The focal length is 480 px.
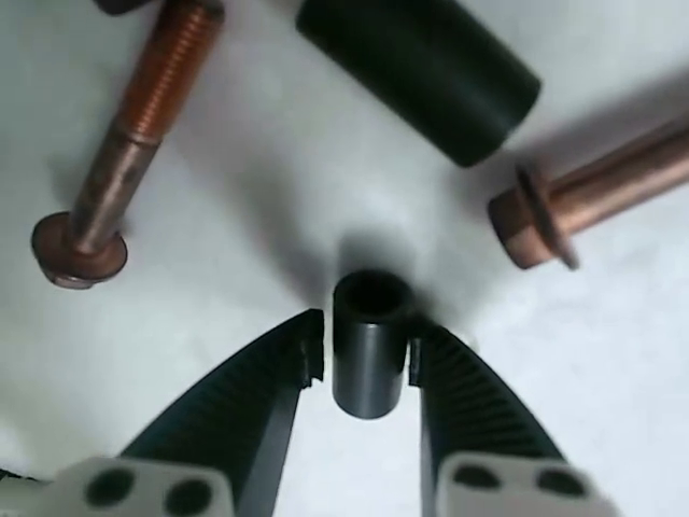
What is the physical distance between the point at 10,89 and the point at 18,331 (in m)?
0.091

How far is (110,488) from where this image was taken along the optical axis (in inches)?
2.83

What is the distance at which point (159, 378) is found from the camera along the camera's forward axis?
0.161 meters

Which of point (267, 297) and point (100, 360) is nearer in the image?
point (267, 297)

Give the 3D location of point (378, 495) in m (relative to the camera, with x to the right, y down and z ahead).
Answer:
(0.009, 0.087, 0.180)

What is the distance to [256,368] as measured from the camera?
0.351 feet

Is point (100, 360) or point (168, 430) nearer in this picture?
point (168, 430)

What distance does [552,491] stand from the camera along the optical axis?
7.3 centimetres

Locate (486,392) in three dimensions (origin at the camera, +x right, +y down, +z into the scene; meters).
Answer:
(0.027, 0.028, 0.100)

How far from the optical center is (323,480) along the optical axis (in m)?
0.182

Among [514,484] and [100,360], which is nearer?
[514,484]

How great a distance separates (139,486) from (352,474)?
11.6 centimetres

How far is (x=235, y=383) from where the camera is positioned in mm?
102

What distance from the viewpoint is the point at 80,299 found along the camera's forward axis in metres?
0.143

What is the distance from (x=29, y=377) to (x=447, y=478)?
16.6 cm

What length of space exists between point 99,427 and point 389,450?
113mm

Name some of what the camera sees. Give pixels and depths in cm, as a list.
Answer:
- short black sleeve (371, 343): 11.2 cm

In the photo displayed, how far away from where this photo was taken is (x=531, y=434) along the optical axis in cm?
8.9
